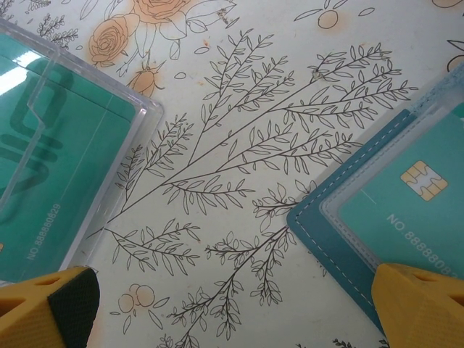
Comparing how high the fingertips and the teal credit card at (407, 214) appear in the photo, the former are lower.
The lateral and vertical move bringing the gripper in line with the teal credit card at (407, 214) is 2.2 in to the right and 0.8 in up.
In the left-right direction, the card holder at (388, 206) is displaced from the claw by 2.0 in to the right.
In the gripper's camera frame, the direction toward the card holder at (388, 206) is up.
